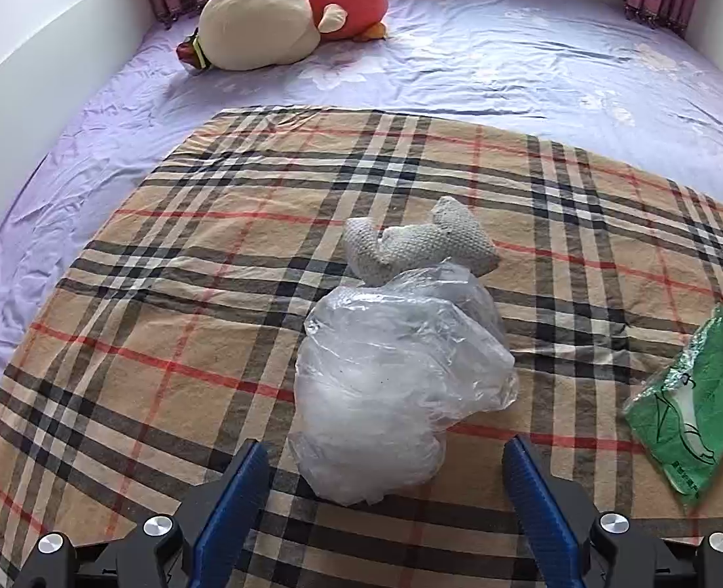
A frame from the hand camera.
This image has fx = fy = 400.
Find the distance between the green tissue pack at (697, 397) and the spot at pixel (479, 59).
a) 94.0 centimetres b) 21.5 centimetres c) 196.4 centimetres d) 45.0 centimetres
a)
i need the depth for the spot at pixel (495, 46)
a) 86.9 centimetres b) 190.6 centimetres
a)
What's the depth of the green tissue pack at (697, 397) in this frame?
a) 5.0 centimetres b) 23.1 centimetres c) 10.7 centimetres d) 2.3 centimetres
c)
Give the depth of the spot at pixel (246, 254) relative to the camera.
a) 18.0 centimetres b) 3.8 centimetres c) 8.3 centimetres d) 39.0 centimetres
a)
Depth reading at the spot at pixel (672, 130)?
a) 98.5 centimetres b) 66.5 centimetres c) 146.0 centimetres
b)
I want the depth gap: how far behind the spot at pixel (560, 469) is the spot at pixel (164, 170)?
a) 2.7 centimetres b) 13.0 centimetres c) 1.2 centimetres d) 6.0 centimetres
b)
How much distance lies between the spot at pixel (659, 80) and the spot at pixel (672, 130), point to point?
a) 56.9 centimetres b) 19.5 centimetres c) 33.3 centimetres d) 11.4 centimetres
c)
